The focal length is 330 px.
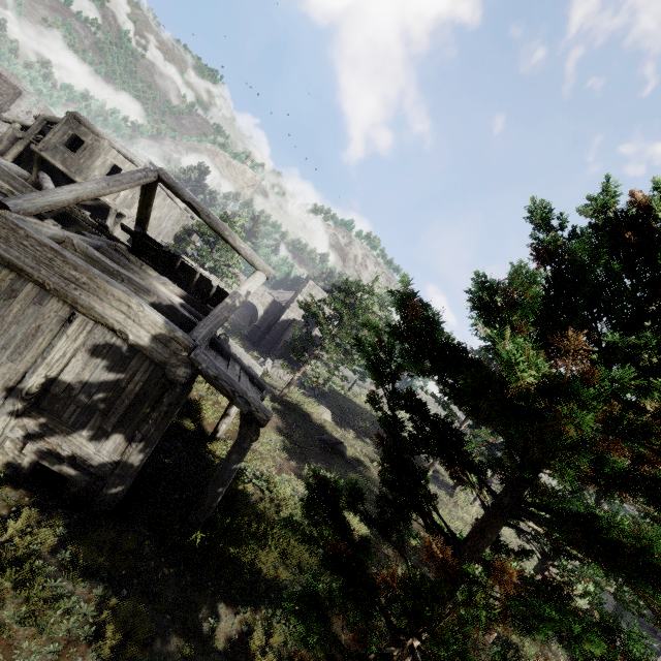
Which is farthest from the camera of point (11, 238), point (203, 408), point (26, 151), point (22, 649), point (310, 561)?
point (26, 151)

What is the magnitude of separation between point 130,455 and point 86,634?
2.95m

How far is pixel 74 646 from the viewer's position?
4.82m

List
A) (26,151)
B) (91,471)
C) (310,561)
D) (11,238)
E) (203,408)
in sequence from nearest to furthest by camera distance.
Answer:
(11,238) → (91,471) → (310,561) → (203,408) → (26,151)

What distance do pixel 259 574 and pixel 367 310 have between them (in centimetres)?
1465

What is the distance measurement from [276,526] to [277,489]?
1718 mm

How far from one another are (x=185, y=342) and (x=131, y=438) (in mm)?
2391

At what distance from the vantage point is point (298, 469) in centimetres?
1436

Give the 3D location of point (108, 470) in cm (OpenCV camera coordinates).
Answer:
(-479, 303, 714)

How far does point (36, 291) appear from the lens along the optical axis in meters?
6.58

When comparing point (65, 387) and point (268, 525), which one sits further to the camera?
point (268, 525)

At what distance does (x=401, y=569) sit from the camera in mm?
3637

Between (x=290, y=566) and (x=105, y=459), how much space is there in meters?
5.37

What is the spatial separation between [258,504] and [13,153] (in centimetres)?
2556

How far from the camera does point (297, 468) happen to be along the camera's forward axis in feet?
47.2

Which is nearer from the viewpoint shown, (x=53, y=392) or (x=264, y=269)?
(x=53, y=392)

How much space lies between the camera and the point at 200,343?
25.4 ft

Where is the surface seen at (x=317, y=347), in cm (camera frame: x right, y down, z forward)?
(-77, 102, 1972)

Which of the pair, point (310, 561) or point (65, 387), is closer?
point (65, 387)

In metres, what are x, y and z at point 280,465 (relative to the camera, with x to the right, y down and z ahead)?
(-2.09, 5.63, 13.80)

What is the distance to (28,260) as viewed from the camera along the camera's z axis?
6.47m

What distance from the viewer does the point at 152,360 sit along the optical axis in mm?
7242

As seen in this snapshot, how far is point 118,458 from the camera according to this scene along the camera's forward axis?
7.18 meters
